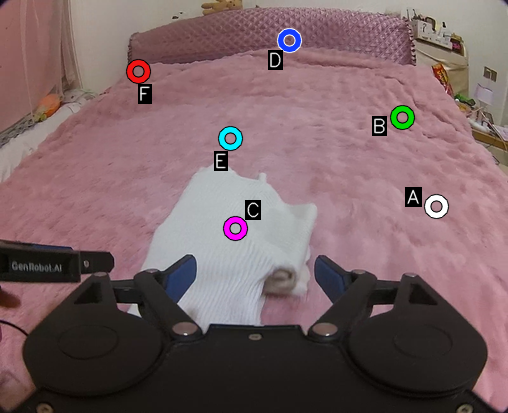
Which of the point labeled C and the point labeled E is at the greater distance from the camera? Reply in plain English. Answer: Depth comparison of the point labeled C and the point labeled E: the farther is the point labeled E.
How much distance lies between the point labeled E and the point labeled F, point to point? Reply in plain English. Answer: Measured in 3D, the distance from the point labeled E to the point labeled F is 1054 mm.
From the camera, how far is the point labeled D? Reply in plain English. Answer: Seen from the camera, the point labeled D lies at a depth of 1170 mm.
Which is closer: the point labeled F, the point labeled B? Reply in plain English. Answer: In the depth comparison of the point labeled F and the point labeled B, the closer one is the point labeled B.
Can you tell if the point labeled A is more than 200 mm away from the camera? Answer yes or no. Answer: Yes.
